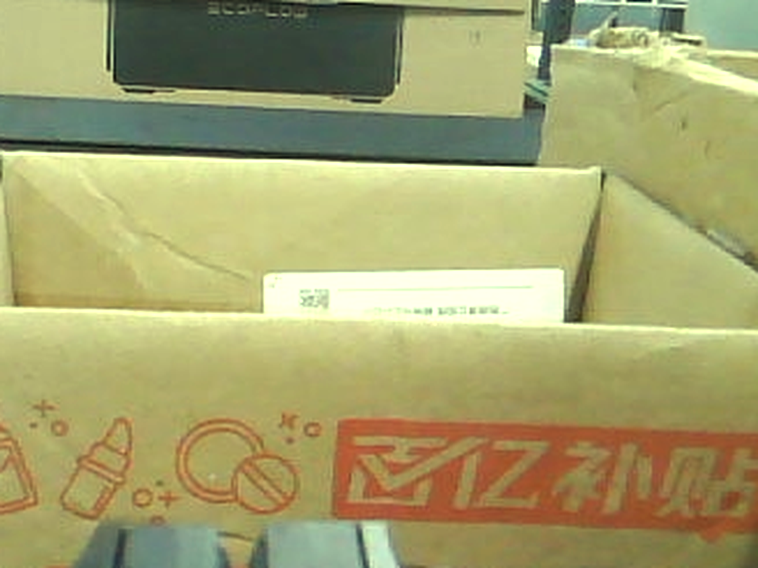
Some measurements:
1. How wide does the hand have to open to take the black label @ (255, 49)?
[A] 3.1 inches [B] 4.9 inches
A
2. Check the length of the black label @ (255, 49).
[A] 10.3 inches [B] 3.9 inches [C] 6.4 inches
A
